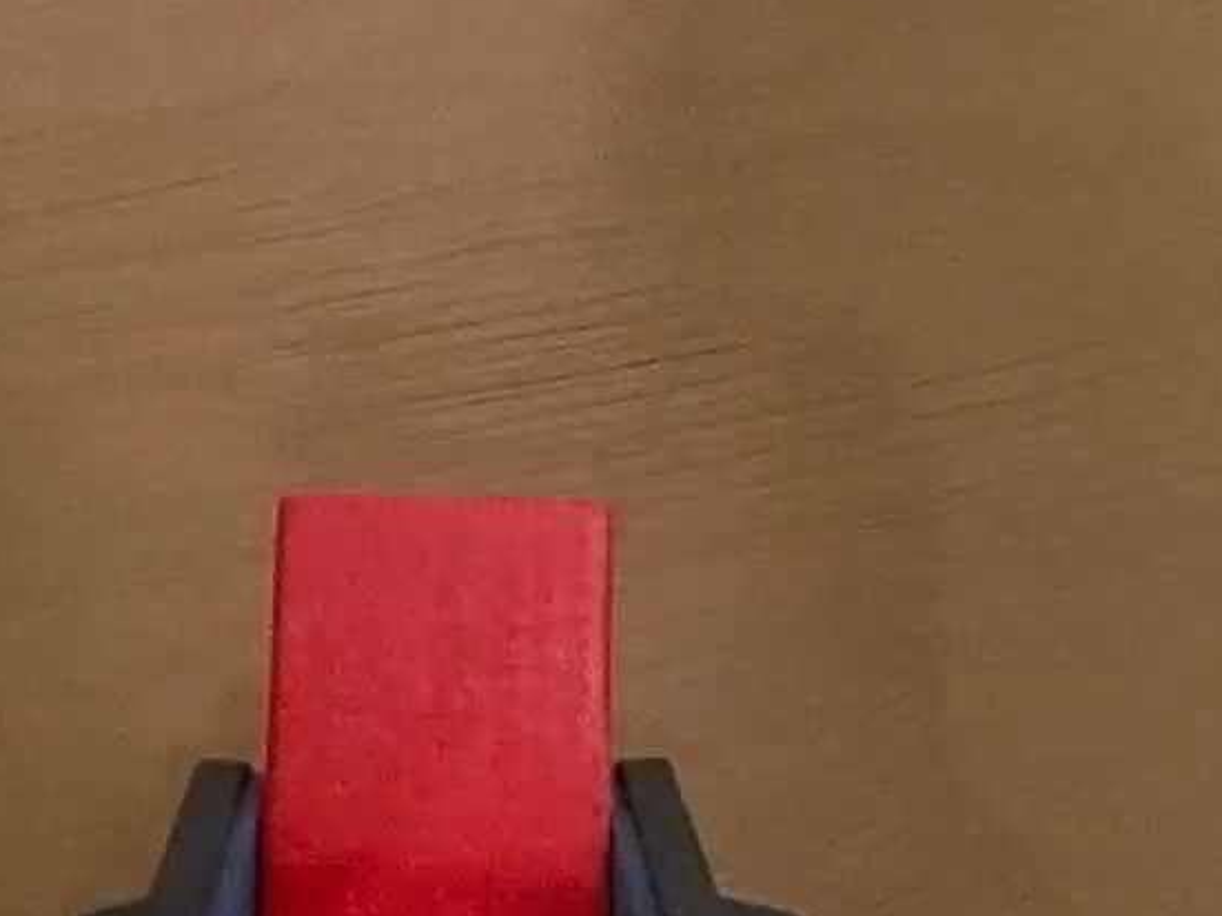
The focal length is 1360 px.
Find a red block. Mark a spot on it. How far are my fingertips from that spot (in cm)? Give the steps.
Where the fingertips would meet: at (432, 757), depth ≈ 13.1 cm
Red block: at (431, 897), depth ≈ 10.9 cm
Forward = object depth - fingertip depth = 10.9 - 13.1 = -2.2 cm
Right of the fingertips ≈ 0.0 cm
Down from the fingertips ≈ 0.7 cm
Total distance = √(forward² + right² + down²) = √((-2.2)² + 0.0² + 0.7²) = 2.3 cm
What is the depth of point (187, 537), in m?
0.175
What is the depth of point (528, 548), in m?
0.118
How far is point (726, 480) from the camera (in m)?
0.187
